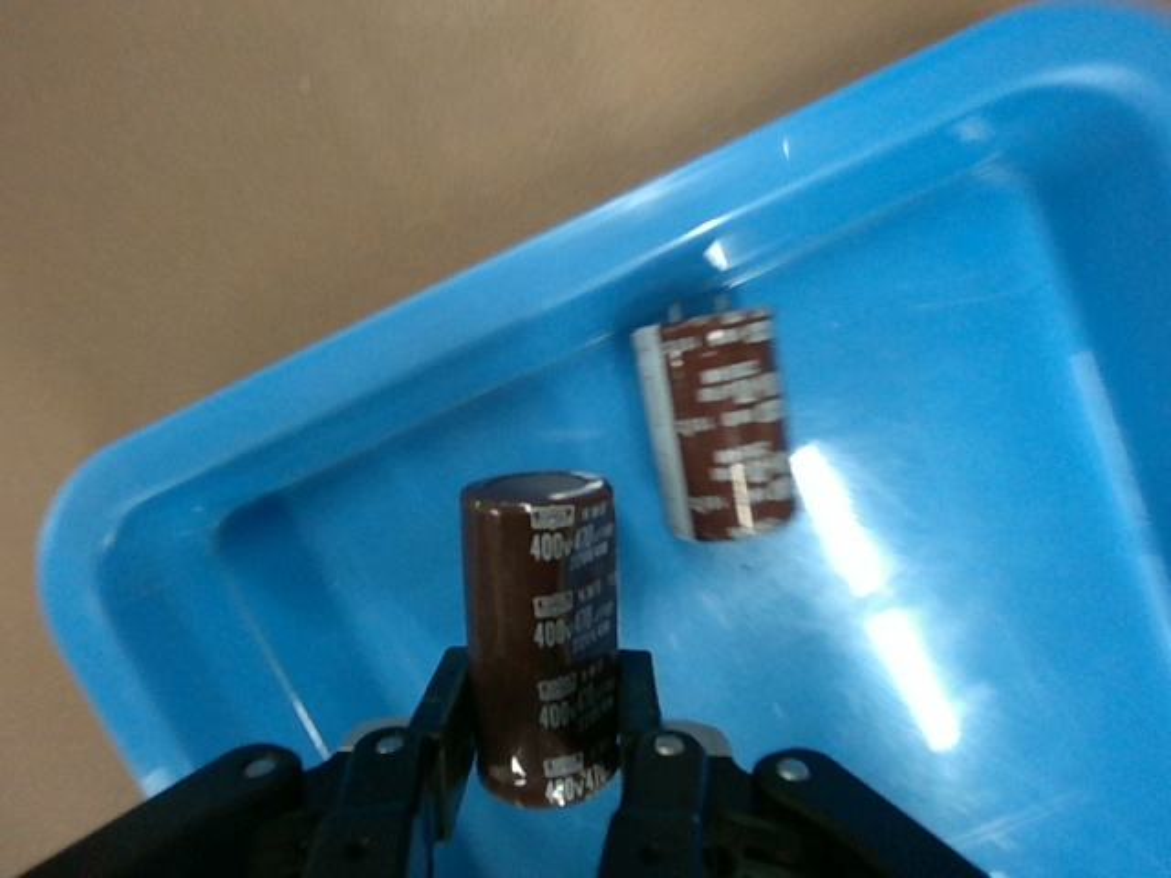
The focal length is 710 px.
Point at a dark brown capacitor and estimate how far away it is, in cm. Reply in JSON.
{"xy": [544, 588], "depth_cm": 12.7}
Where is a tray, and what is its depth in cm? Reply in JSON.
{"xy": [423, 302], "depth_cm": 13.8}
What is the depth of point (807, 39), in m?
0.157
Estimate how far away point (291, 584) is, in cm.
18.4
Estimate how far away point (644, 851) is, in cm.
8.6
